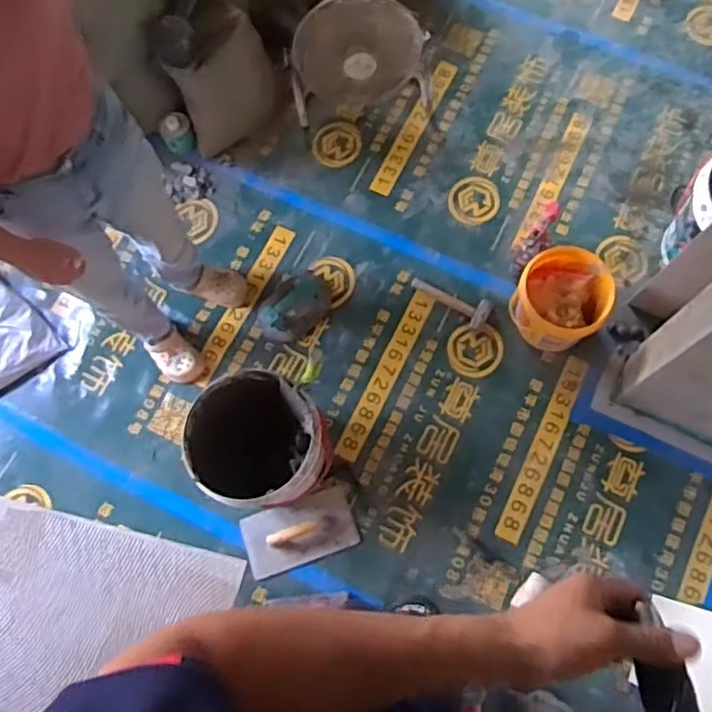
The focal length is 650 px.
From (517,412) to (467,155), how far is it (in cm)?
83.8

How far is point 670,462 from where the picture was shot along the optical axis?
174.6 cm

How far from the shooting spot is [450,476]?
1802mm

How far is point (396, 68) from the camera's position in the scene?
198.5 centimetres

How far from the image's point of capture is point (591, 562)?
1696 millimetres

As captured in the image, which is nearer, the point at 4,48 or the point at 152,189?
the point at 4,48

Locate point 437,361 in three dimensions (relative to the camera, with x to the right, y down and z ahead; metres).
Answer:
(0.240, 0.014, 1.874)

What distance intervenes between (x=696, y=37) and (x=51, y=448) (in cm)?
239.0

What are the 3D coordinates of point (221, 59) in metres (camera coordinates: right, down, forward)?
(-0.388, -0.868, 1.889)

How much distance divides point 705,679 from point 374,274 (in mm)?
1298

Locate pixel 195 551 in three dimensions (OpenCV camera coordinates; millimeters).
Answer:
(-347, 427, 1470)

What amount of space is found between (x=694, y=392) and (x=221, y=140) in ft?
5.145

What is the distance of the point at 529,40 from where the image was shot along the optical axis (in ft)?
6.916

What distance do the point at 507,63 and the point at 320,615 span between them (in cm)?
208.1

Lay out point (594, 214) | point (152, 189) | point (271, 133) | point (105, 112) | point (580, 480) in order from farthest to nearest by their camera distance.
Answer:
point (271, 133) > point (594, 214) > point (580, 480) > point (152, 189) > point (105, 112)

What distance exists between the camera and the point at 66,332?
196.4cm

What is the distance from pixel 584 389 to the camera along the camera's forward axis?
180.8 cm

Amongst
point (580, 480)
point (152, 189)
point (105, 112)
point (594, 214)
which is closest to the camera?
point (105, 112)

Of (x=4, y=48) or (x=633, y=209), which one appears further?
(x=633, y=209)

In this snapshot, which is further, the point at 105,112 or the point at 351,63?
the point at 351,63

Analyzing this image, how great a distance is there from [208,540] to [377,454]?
510 millimetres

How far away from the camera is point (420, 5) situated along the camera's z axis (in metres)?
2.211

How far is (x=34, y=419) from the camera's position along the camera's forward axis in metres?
1.880
